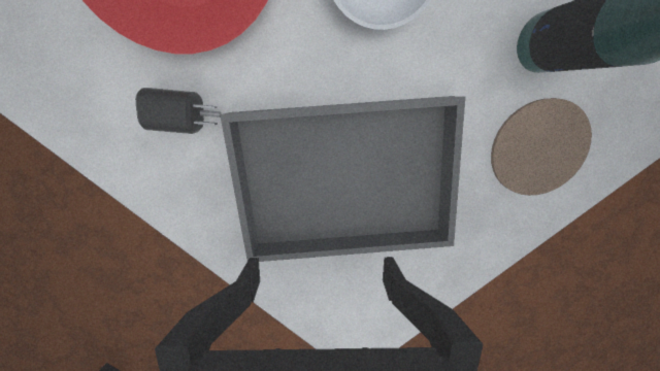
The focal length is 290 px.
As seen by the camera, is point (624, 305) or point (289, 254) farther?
point (624, 305)

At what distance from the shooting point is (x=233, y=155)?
0.229 meters

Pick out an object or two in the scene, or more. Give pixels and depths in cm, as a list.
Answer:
- coaster [540, 146]: 25.9 cm
- bottle [591, 36]: 17.2 cm
- charger [172, 110]: 21.2 cm
- tray [347, 176]: 26.3 cm

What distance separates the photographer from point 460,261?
299mm

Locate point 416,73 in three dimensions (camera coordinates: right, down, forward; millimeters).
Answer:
(72, -93, 239)

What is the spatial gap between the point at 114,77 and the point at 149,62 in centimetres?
3.1

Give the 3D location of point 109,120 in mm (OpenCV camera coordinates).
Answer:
(-186, -55, 242)

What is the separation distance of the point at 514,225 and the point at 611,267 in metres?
1.265

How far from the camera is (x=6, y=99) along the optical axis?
234 mm

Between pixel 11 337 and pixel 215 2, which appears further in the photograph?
pixel 11 337

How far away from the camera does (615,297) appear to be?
1.166m

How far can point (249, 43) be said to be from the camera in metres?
0.228

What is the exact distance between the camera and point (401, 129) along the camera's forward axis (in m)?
0.251

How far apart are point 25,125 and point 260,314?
3.450 ft

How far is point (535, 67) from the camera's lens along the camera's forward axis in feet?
0.753

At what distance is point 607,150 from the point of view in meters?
0.267

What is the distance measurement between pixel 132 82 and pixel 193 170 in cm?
8.3

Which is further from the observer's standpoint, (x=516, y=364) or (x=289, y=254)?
(x=516, y=364)
